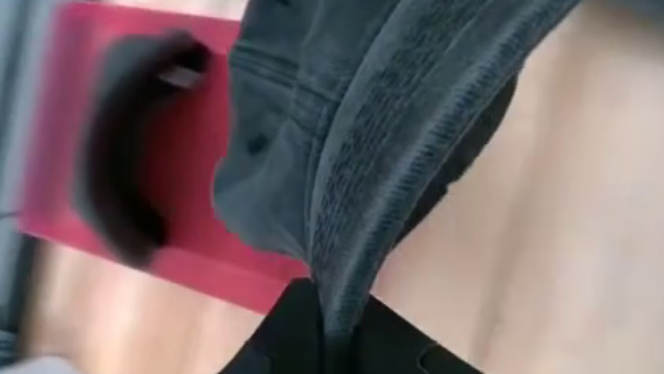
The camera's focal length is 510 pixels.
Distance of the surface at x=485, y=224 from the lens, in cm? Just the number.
36.6
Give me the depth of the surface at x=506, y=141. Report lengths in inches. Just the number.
14.4
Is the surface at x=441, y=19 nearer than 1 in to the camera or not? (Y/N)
N
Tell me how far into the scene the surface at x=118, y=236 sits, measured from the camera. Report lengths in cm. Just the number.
35.3
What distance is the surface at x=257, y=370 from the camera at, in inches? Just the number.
2.6
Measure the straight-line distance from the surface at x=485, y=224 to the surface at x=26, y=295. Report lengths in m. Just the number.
0.415
